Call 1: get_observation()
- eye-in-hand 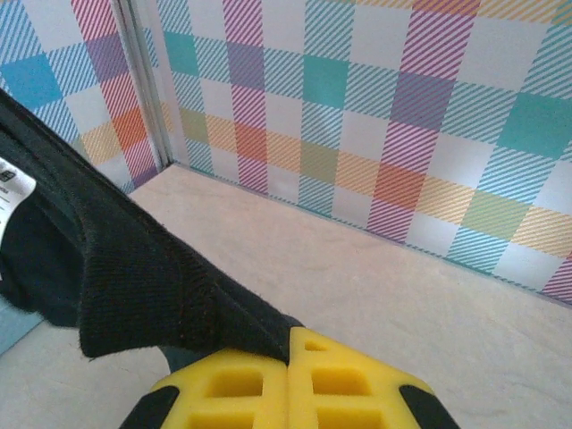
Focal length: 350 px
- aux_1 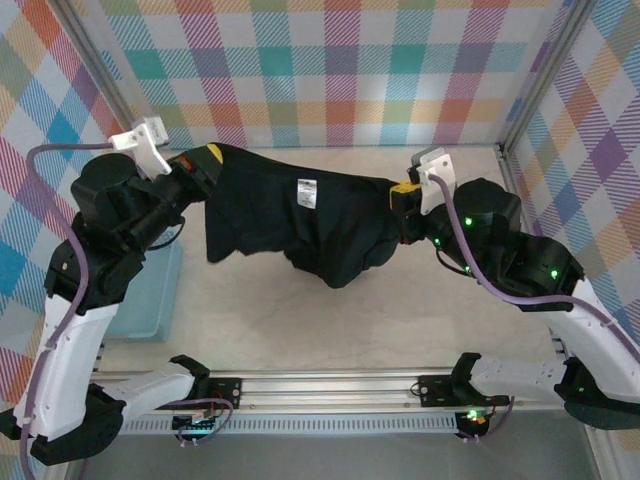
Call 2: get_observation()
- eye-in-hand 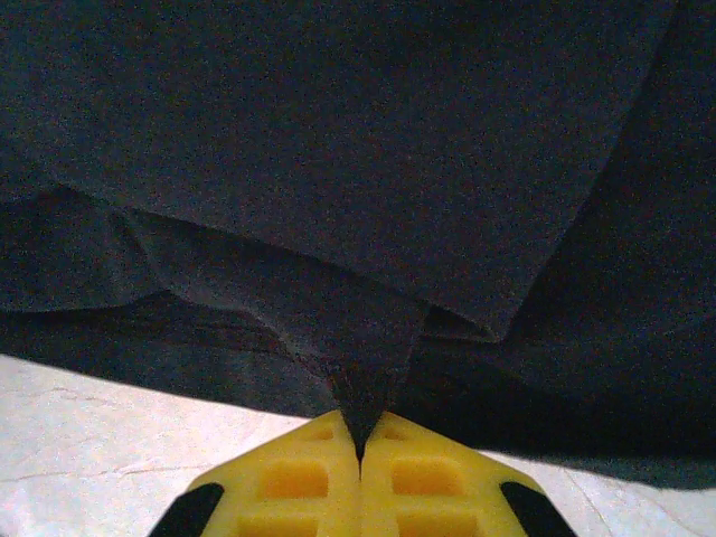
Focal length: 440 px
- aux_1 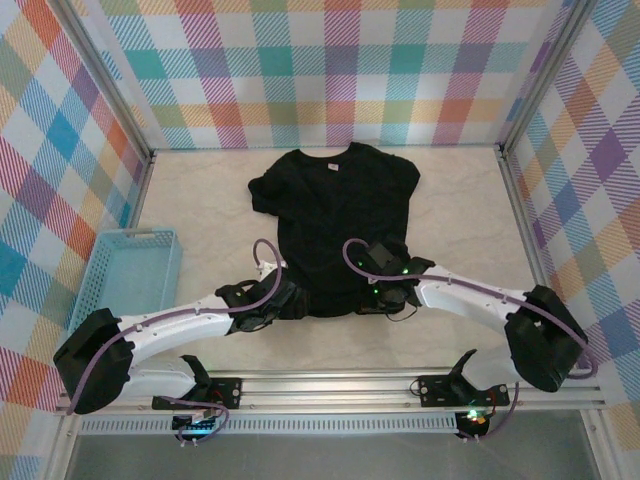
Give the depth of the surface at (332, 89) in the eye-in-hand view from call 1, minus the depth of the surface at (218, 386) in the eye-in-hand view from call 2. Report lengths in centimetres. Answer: 49.3
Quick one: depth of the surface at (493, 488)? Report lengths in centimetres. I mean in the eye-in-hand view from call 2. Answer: 6.2
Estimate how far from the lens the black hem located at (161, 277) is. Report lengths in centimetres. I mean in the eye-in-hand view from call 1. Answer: 7.9
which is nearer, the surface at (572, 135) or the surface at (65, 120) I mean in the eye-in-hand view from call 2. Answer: surface at (572, 135)
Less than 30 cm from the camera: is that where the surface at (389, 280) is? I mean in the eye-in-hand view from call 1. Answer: No
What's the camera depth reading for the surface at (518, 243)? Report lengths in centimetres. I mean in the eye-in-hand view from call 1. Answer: 63.2
